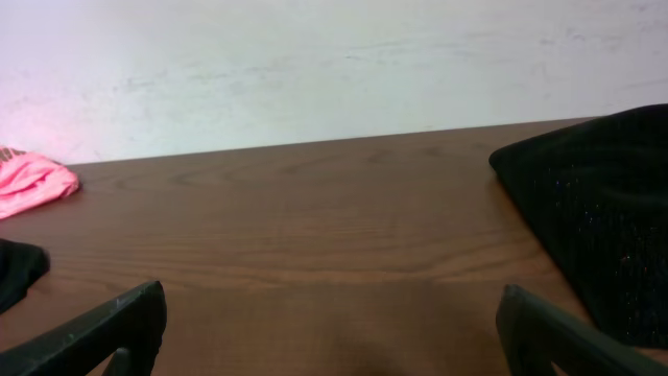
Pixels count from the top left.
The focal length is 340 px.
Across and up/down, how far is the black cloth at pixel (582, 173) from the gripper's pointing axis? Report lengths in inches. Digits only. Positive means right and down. +9.6, +2.1
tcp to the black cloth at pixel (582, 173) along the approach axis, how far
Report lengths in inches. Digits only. 9.2
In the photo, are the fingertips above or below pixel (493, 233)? below
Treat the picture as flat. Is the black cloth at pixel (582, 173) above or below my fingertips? above
